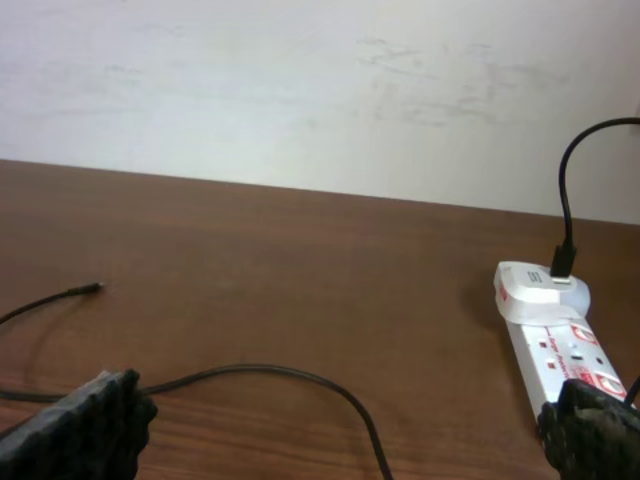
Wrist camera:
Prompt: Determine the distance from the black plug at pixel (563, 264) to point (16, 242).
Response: About 0.544m.

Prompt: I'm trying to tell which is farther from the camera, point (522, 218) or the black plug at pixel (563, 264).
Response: Point (522, 218).

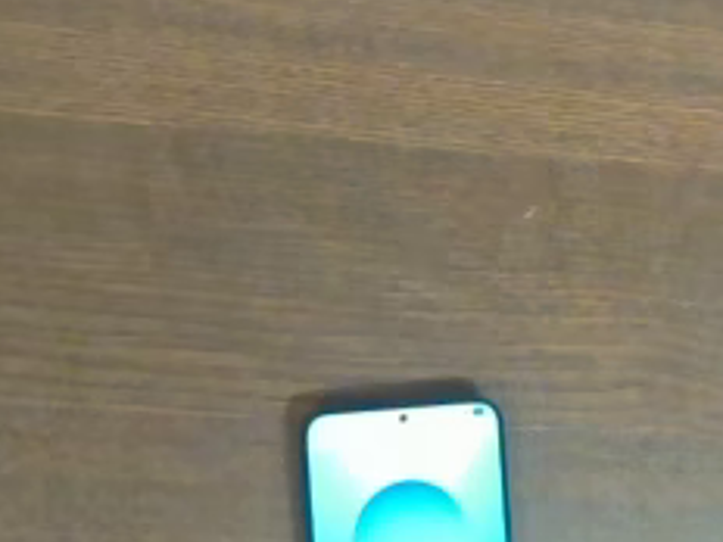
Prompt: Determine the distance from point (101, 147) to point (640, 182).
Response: About 0.211m.

